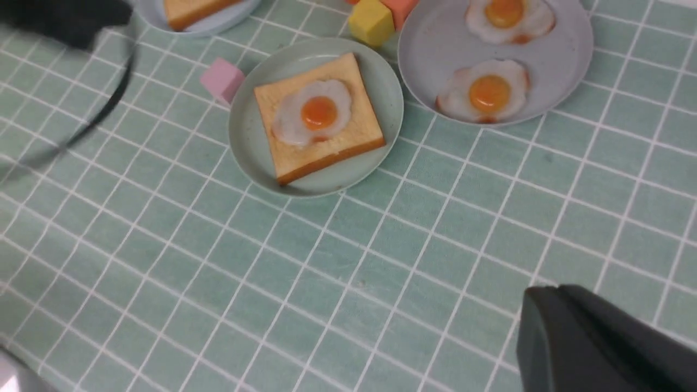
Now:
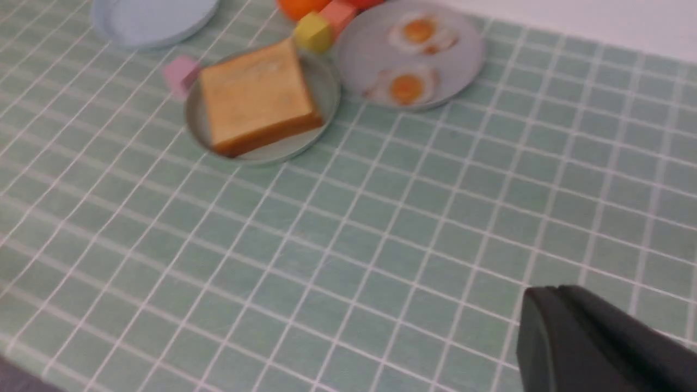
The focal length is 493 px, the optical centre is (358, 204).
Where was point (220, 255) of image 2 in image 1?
[275, 305]
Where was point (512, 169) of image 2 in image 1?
[625, 211]
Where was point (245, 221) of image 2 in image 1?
[300, 265]
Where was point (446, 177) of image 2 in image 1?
[539, 219]
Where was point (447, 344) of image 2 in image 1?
out of view
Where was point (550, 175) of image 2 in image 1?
[678, 223]
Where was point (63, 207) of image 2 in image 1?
[111, 239]
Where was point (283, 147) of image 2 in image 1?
[342, 172]
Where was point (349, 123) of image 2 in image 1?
[418, 141]
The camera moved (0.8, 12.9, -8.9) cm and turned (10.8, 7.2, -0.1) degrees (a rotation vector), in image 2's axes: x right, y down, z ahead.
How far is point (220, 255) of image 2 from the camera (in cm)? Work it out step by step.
Same point in image 1: (275, 305)
Lens distortion: small
Corrected for the turn = (275, 305) rotated by (-10.8, -7.2, 0.1) degrees = (202, 412)
Shift in y = 412 − 255 = 157 px
Pixels from centre = 412 − 204 = 208 px
Depth = (focal length × move down − pixels from centre × move ahead) ÷ shift = (493 × 12.9 − 208 × (-8.9)) ÷ 157 = (6359.7 − (-1851.2)) ÷ 157 = 8210.9 ÷ 157 = 52.3 cm
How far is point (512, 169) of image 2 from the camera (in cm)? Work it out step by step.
Same point in image 1: (625, 211)
Lens distortion: small
Corrected for the turn = (625, 211) rotated by (-10.8, -7.2, 0.1) degrees = (554, 303)
Shift in y = 303 − 169 = 134 px
Pixels from centre = 303 − 204 = 99 px
Depth = (focal length × move down − pixels from centre × move ahead) ÷ shift = (493 × 12.9 − 99 × (-8.9)) ÷ 134 = (6359.7 − (-881.1)) ÷ 134 = 7240.8 ÷ 134 = 54.0 cm
